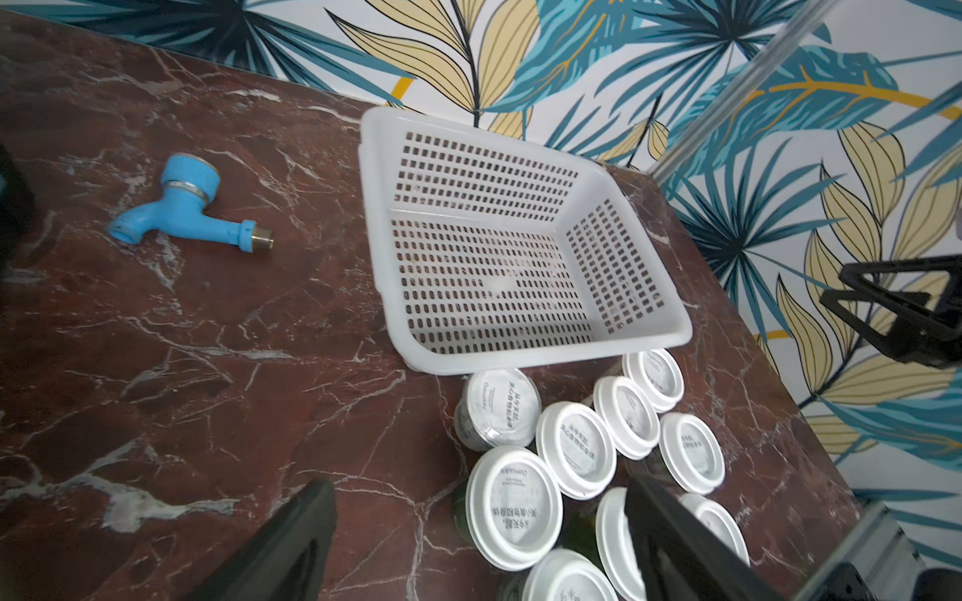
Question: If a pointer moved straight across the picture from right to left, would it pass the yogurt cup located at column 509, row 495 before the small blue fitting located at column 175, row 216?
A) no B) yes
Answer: B) yes

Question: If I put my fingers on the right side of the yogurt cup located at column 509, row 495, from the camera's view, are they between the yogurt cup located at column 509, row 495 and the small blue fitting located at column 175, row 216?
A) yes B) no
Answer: B) no

